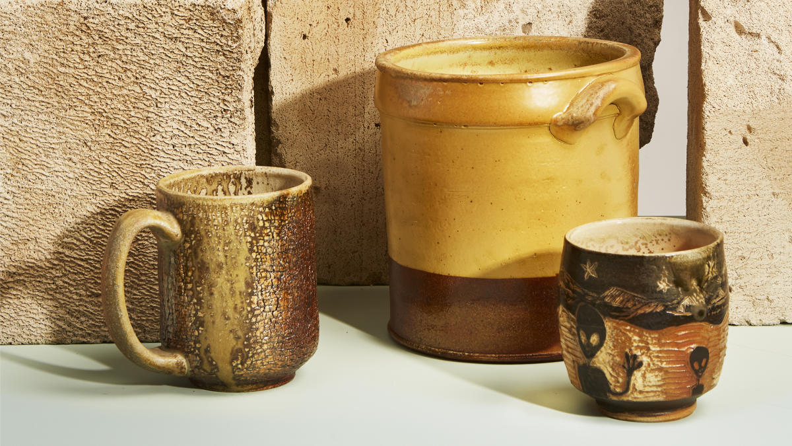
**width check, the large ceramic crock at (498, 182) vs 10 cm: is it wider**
Yes

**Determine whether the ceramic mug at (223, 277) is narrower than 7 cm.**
No

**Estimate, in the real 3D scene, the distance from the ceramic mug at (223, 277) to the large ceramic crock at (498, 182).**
16.1 cm

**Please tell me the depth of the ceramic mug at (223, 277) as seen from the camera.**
83.6 cm

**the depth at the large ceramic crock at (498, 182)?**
87.2 cm

